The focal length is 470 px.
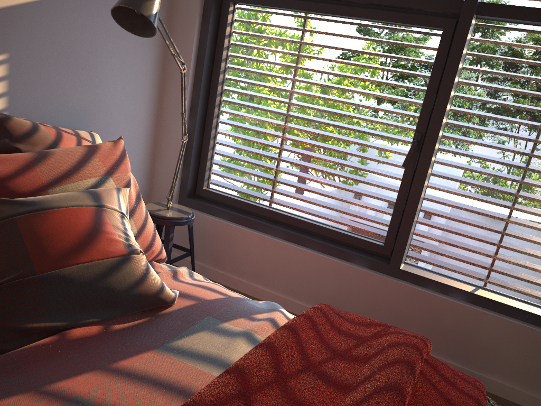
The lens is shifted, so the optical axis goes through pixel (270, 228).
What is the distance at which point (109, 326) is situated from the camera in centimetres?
145

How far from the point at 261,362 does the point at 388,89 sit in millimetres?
1869

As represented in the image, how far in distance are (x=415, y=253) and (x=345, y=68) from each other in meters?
1.12

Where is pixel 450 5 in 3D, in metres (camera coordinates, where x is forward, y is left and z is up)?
(2.30, -0.89, 1.10)

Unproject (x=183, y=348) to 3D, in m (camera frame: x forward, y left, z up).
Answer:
(1.40, 0.26, -0.36)

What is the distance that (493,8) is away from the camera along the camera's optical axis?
2224 millimetres

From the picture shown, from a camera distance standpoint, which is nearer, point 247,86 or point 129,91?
point 129,91

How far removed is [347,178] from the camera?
2.77 m

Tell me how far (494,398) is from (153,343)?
1.88m

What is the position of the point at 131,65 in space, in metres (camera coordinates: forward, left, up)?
(2.72, 0.81, 0.95)

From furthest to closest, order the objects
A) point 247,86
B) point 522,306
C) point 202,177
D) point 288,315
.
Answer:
point 202,177 → point 247,86 → point 522,306 → point 288,315

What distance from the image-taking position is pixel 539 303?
8.00 ft

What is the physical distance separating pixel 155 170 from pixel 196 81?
0.66 metres

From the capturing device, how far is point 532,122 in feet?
7.53

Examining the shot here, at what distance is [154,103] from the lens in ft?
9.79

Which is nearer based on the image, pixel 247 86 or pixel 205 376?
pixel 205 376

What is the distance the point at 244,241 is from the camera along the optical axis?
2.97 metres

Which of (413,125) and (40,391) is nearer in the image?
(40,391)

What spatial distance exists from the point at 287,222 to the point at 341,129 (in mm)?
654

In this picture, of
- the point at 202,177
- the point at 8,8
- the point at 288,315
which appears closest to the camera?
the point at 288,315

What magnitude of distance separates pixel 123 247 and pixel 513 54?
204 centimetres

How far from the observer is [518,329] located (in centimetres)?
235

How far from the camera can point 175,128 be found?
3039 mm
